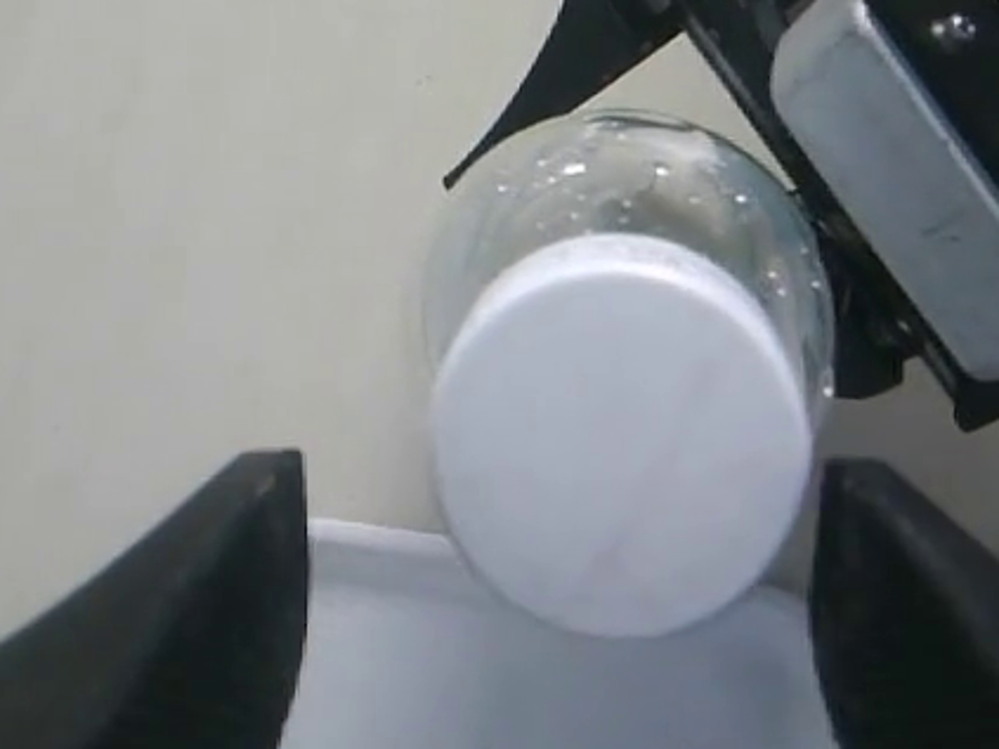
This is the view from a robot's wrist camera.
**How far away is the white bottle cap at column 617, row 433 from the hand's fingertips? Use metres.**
0.012 metres

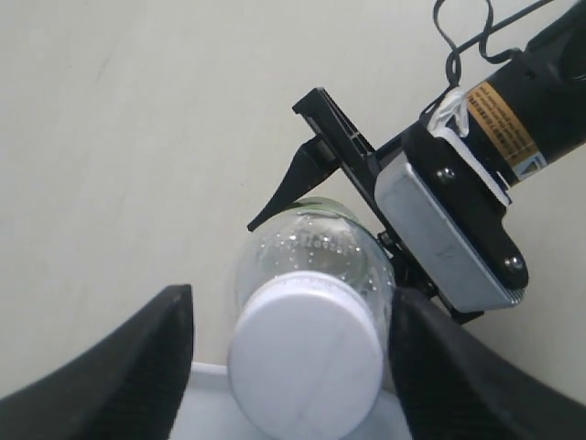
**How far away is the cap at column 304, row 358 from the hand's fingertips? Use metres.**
0.010 metres

